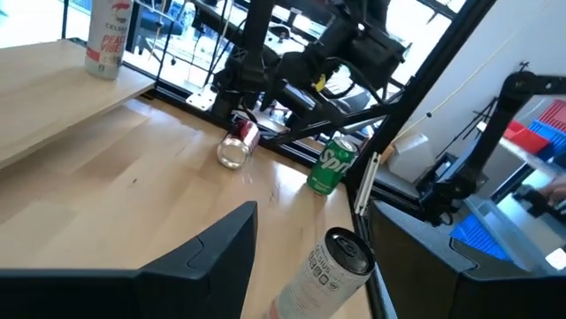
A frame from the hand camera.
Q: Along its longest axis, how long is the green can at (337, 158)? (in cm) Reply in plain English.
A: I'd say 12.9 centimeters.
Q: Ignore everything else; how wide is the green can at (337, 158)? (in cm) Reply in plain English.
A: That'd be about 6.3 centimeters.
